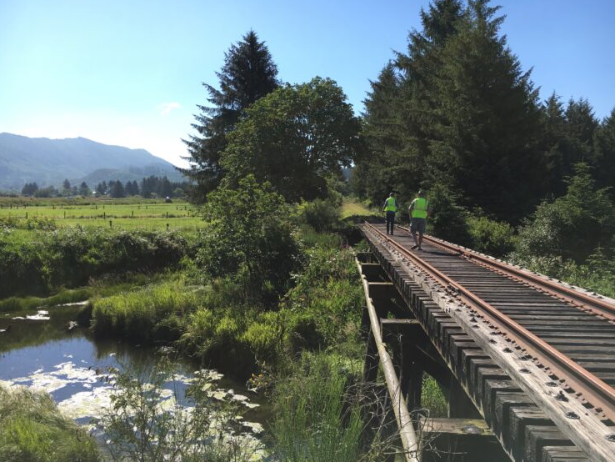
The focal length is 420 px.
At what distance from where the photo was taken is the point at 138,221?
34.4m

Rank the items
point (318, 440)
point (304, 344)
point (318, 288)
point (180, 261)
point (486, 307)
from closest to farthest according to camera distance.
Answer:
1. point (318, 440)
2. point (486, 307)
3. point (304, 344)
4. point (318, 288)
5. point (180, 261)

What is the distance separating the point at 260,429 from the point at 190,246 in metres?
16.3

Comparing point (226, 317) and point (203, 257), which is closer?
point (226, 317)

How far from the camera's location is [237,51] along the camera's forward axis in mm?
34602

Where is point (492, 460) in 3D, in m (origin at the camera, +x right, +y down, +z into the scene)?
(1.82, 2.25, 4.18)

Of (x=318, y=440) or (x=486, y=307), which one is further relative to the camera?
(x=486, y=307)

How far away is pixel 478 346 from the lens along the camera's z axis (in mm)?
4459

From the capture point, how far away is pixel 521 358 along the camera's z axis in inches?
156

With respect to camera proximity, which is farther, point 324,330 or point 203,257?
point 203,257

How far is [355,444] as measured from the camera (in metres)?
3.92

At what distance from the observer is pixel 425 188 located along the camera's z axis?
28.5 meters

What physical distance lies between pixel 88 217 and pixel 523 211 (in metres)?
35.0

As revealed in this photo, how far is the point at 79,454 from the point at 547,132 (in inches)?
1864

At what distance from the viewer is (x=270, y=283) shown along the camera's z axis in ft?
51.3

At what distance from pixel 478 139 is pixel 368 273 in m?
15.7

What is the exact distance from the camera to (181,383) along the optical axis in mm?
10119

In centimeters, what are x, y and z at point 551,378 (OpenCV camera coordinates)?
(204, 123, 358)

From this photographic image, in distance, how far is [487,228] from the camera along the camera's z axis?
18.7 meters

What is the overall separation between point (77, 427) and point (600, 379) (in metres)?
7.34

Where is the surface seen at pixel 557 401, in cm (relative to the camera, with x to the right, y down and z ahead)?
(179, 122, 306)

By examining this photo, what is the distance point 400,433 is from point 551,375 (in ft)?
4.49

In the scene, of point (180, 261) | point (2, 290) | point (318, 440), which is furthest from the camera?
point (180, 261)
